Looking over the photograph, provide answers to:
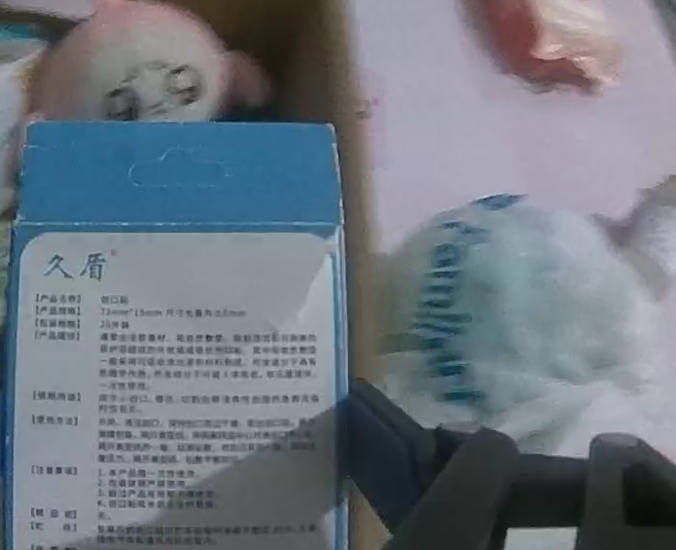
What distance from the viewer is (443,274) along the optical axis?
1.014 ft

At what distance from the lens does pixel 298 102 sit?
1.138ft

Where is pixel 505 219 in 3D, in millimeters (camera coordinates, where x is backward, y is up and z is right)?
(-328, 24, 78)

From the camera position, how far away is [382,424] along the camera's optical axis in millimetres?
116

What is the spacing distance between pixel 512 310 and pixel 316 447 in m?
0.189

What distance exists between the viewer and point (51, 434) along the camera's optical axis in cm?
11.4

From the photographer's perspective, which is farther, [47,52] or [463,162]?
[463,162]

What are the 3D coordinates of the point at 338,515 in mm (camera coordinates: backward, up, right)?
(-122, -42, 1)

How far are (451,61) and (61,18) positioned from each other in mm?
313

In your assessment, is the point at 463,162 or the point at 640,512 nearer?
the point at 640,512

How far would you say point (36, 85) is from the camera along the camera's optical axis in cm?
33.0

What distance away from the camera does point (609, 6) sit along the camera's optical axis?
2.243 ft

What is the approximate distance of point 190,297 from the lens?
0.121 meters

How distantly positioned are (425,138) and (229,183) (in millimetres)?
373

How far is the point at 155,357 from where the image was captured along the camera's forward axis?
11.9 cm

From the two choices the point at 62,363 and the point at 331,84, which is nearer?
the point at 62,363

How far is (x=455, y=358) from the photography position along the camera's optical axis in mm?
284

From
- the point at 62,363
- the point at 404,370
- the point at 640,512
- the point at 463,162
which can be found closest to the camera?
the point at 640,512

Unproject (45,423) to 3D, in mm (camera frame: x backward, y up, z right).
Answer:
(-114, -26, -49)

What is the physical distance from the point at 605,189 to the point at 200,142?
47.0cm

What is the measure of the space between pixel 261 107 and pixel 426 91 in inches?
6.79

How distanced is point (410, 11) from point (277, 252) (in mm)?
483

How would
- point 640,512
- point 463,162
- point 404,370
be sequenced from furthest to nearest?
point 463,162, point 404,370, point 640,512
